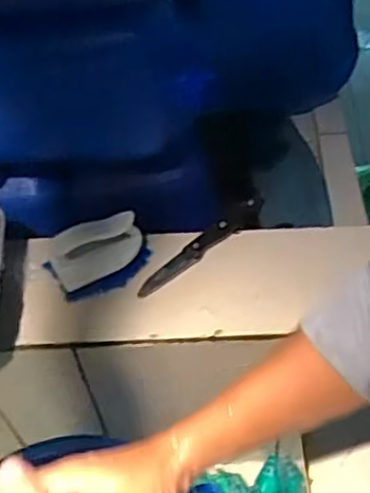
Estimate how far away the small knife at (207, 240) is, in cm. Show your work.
Edge pixels: (142, 284), (261, 208)
Real size parallel to the image plane ≈ 15.3 cm
Size in the image = √((261 − 142)² + (284 − 208)²) = 141 px
Focal length ≈ 680 px
Depth = focal length × real size ÷ size in the image = 680 × 15.3 ÷ 141 = 73.8 cm
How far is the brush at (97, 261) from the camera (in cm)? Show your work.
Edge pixels: (46, 269), (145, 236)
Real size parallel to the image plane ≈ 10.7 cm
Size in the image = √((145 − 46)² + (269 − 236)²) = 104 px
Depth = focal length × real size ÷ size in the image = 680 × 10.7 ÷ 104 = 70.0 cm
